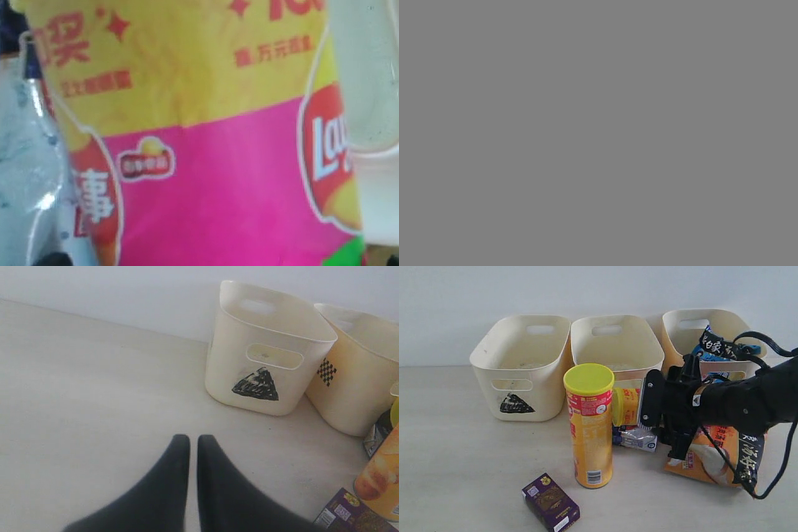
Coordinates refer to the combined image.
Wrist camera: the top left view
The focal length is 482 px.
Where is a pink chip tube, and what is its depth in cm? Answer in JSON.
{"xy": [219, 237], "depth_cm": 9.3}
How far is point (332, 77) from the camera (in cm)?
10.4
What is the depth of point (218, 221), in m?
0.093
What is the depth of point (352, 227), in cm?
10.9
